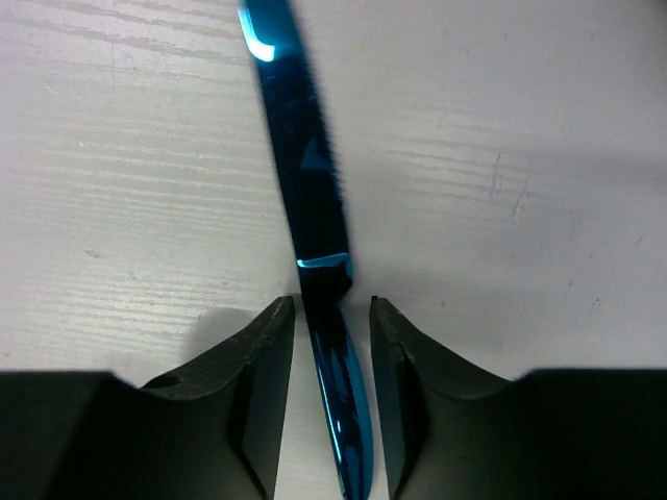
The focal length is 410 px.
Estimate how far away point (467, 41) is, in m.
0.125
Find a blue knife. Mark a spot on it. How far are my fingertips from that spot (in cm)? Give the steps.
Where the fingertips would meet: pixel (330, 306), depth ≈ 14.9 cm
Blue knife: pixel (302, 153), depth ≈ 13.5 cm
Ahead = object depth - fingertip depth = 13.5 - 14.9 = -1.4 cm
Right of the fingertips ≈ -0.9 cm
Down from the fingertips ≈ -5.2 cm
Straight-line distance = √(ahead² + right² + down²) = √((-1.4)² + (-0.9)² + (-5.2)²) = 5.5 cm
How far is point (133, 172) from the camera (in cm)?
13.8
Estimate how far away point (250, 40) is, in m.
0.126
